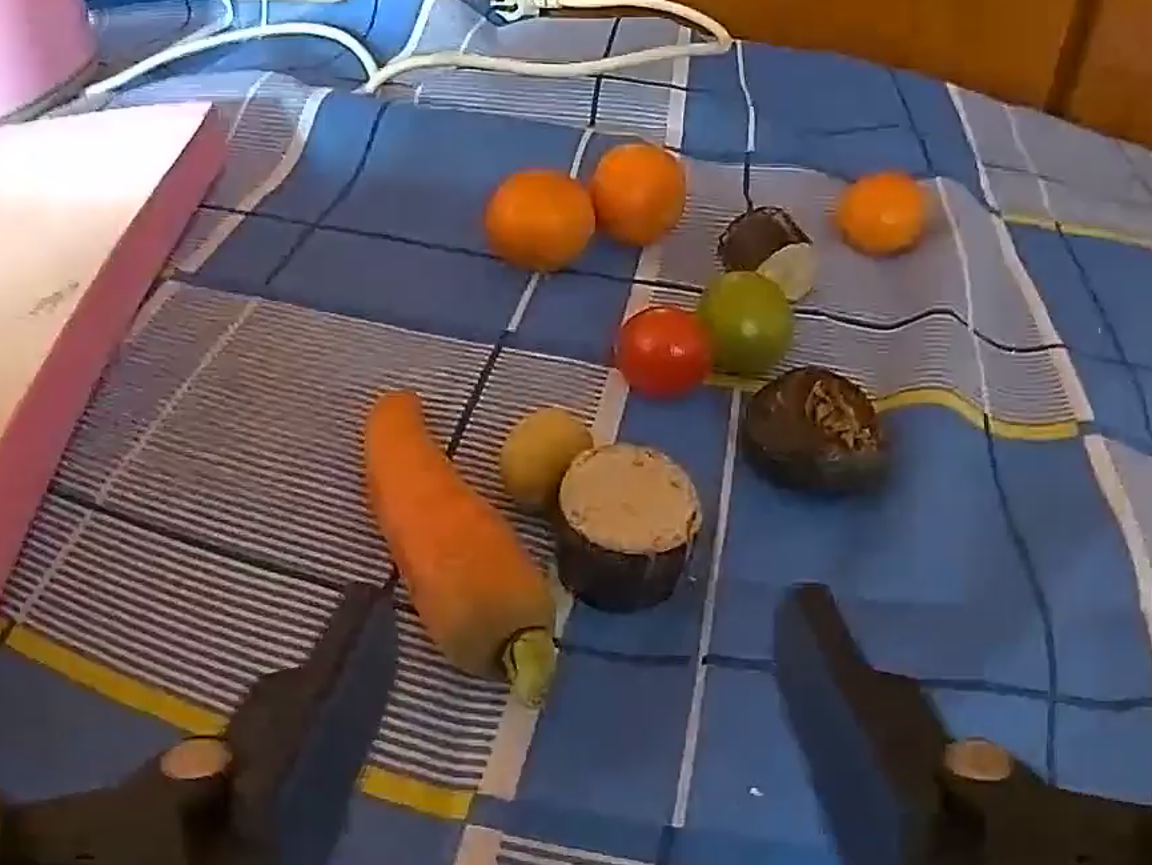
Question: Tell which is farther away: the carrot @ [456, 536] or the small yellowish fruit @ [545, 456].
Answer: The small yellowish fruit is farther.

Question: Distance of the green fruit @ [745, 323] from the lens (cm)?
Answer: Approximately 25.4 cm.

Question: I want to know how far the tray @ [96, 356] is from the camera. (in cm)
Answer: The camera is 23.4 cm from the tray @ [96, 356].

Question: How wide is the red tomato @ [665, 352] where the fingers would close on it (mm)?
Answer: That'd be about 28 mm.

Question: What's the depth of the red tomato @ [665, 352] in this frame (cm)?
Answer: I'd estimate 24.6 cm.

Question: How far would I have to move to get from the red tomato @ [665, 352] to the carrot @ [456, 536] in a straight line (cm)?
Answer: ~9.4 cm

